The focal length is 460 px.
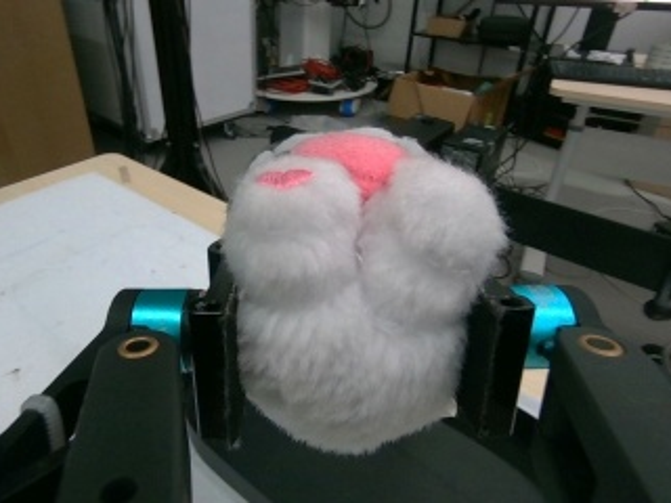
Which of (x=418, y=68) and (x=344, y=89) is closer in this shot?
(x=344, y=89)

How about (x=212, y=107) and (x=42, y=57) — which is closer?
(x=42, y=57)

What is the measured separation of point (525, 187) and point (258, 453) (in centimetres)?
214.7

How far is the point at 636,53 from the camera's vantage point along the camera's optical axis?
5.672 feet

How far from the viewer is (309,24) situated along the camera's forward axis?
3000 millimetres

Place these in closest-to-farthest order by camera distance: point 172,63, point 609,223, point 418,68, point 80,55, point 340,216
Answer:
point 340,216
point 609,223
point 172,63
point 80,55
point 418,68

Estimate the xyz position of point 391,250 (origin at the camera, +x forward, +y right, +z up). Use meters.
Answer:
(0.082, 0.010, 0.000)

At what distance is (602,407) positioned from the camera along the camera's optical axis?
0.201 feet

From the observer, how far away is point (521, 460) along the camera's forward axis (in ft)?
1.062

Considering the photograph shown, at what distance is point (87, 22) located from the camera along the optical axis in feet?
6.608

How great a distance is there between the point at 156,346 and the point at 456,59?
3.432 meters

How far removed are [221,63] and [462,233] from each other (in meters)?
2.597

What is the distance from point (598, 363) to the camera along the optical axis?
0.228 ft

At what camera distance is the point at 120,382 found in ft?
0.193

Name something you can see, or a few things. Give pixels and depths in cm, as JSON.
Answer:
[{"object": "plush paw", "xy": [361, 292], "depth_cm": 8.3}]

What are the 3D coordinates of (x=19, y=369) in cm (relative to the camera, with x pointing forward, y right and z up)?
(34.7, -25.7, -9.7)

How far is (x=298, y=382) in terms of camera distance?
8.1 cm
